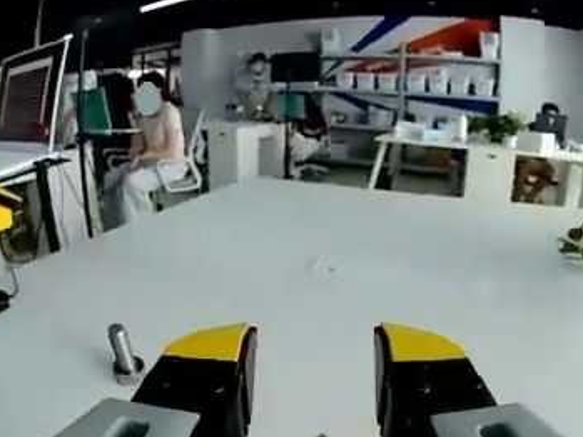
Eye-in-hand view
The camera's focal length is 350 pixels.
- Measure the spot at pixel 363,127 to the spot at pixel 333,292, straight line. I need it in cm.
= 412.6
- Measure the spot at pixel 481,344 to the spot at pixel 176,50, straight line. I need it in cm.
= 577.7
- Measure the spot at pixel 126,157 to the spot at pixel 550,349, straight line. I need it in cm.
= 267.9
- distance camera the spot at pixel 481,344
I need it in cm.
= 38.2
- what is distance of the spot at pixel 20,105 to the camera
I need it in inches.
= 24.2
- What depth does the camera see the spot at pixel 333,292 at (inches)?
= 20.9
